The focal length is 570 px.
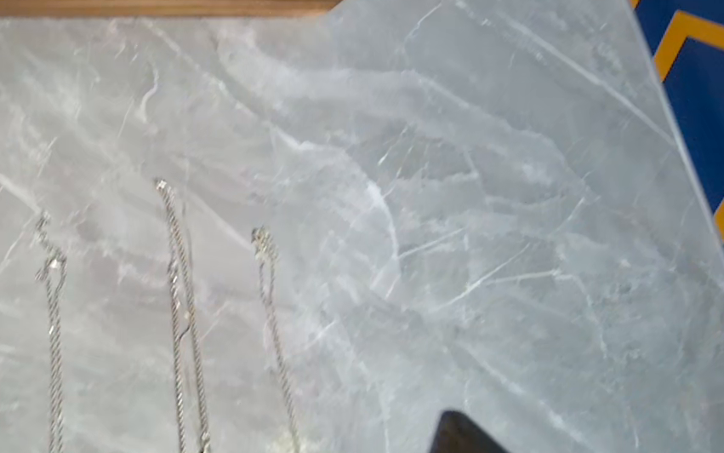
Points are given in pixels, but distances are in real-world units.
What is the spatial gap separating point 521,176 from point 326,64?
189 mm

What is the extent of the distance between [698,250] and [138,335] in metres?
0.525

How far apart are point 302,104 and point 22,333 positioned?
23.0cm

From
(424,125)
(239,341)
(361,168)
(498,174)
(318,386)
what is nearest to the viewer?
(239,341)

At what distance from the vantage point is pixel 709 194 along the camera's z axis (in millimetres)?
751

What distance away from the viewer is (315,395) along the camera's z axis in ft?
1.224

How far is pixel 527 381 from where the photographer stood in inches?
19.09

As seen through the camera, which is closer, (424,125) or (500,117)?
(424,125)

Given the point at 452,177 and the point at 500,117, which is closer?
the point at 452,177

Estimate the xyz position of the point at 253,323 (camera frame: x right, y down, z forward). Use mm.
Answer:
(-66, 54, 354)

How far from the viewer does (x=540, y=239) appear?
524 millimetres

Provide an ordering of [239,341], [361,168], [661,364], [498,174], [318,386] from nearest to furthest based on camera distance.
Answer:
1. [239,341]
2. [318,386]
3. [361,168]
4. [498,174]
5. [661,364]

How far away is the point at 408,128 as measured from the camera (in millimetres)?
460

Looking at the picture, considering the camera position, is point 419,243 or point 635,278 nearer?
point 419,243

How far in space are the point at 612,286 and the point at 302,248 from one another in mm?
290

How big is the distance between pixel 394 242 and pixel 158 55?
202 millimetres

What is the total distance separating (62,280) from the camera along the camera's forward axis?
0.928ft

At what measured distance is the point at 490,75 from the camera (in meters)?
0.527

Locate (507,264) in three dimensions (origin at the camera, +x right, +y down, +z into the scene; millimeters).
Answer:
(97, 22, 495)

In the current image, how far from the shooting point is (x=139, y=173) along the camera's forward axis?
31.9 cm

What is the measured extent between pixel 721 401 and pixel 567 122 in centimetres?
23.8

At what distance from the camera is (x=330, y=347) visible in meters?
0.385

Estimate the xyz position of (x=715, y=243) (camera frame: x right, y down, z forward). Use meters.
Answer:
(0.299, 0.003, 0.666)
